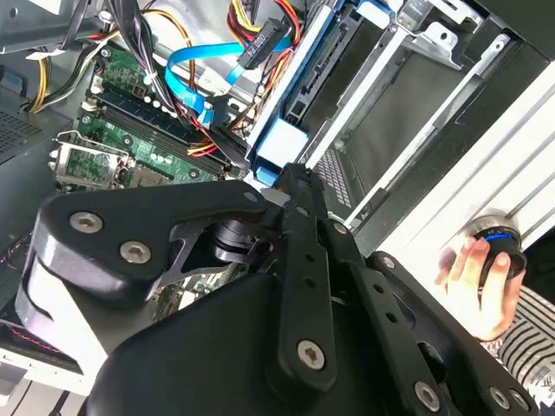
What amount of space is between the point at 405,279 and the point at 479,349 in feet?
0.09

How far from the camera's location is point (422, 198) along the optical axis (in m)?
0.20

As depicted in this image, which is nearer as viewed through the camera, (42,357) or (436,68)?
(436,68)

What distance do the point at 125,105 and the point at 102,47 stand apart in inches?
2.18

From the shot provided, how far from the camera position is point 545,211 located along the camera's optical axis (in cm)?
40.7

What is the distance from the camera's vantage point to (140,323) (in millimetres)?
68

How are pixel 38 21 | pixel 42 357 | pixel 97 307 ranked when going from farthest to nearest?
pixel 42 357 → pixel 38 21 → pixel 97 307

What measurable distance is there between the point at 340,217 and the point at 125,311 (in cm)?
17.9

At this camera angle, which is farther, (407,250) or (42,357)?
(407,250)

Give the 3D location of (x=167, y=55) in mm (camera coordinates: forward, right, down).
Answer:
(320, -101, -142)

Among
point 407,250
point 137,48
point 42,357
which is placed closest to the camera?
point 137,48

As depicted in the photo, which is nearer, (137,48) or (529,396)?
(529,396)

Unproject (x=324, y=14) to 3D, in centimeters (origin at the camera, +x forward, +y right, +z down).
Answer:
(17.6, 2.5, -9.9)

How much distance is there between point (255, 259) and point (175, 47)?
0.28 m

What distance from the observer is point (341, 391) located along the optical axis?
67 mm

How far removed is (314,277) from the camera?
0.09 metres

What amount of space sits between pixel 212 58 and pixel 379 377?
1.052ft

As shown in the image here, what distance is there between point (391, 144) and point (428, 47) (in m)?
0.08

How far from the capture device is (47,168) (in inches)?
13.60

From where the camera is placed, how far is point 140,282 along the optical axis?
0.216ft

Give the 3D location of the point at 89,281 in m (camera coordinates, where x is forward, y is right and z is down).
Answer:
(0.065, -0.035, 0.014)

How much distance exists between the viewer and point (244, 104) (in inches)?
13.44

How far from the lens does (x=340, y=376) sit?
7.0cm
